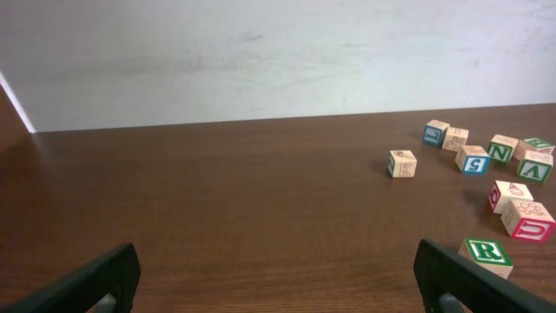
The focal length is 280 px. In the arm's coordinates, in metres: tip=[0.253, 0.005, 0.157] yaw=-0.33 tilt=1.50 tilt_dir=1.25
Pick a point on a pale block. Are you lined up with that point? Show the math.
Pale block: at (527, 221)
Spot straight below the gripper: below the picture
Gap right in the picture ≈ 0.252 m
Gap up in the picture ≈ 0.155 m
Picture right, in the arm's axes = (cos(yaw), sin(yaw)) = (cos(-0.33), sin(-0.33)) = (0.946, -0.324)
Picture up, in the arm's axes = (-sin(yaw), cos(yaw)) = (0.324, 0.946)
Move = gap right × picture right + gap up × picture up = 0.252 × (0.946, -0.324) + 0.155 × (0.324, 0.946) = (0.289, 0.065) m
New position = tip + move = (0.253, 0.005) + (0.289, 0.065) = (0.542, 0.070) m
Distance to move = √(0.289² + 0.065²) = 0.296 m
Lined up (within 0.02 m)? 0.296 ≥ 0.02, so no
